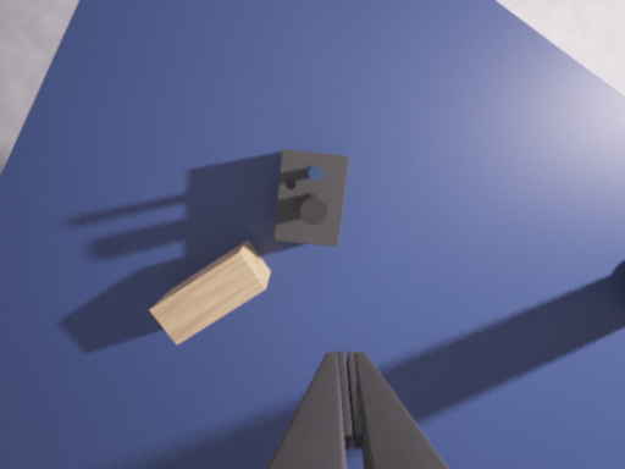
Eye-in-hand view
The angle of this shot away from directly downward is 11°.
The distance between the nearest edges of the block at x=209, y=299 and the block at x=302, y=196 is 30 mm.
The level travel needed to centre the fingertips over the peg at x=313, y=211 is 27 mm.
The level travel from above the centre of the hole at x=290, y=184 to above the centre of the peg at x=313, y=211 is 26 mm.
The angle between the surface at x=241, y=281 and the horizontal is 0°.
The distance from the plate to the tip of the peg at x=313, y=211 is 51 mm.
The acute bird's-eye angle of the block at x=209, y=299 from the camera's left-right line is 33°.
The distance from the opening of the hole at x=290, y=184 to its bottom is 4 mm.
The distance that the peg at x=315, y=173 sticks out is 60 mm.
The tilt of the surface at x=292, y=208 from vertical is 90°.
